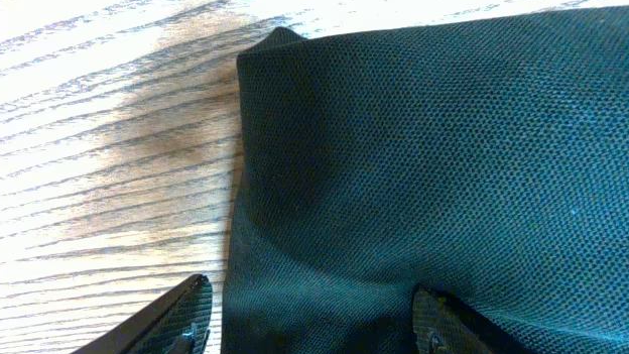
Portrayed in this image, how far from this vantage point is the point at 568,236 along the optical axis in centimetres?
6.8

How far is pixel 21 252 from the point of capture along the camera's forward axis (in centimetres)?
13.1

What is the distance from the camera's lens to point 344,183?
79mm

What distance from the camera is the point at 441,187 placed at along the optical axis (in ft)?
0.236

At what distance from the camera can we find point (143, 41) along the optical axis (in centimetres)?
10.9

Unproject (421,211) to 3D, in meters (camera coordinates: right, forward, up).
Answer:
(0.024, 0.074, -0.008)

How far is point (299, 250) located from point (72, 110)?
0.095 metres

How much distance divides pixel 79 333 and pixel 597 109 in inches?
7.94

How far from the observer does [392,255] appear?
80 millimetres

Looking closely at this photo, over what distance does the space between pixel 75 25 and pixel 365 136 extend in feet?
0.336

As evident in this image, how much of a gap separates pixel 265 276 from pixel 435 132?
0.066m

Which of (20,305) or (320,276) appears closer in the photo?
(320,276)

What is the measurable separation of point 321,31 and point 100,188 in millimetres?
101

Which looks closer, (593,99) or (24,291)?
(593,99)

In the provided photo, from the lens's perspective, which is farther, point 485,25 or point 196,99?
point 196,99

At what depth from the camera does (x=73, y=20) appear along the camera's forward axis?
4.14 inches

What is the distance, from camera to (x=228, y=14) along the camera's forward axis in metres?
0.109

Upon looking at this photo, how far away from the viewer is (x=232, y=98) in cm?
11.9

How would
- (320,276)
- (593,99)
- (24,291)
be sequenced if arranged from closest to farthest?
(593,99)
(320,276)
(24,291)

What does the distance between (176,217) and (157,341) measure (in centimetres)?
7.2

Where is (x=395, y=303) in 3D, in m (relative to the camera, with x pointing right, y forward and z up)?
(0.023, 0.094, -0.036)

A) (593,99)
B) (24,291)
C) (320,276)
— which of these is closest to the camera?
(593,99)

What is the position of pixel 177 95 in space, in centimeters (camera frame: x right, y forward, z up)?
(-4.9, 11.6, 2.9)
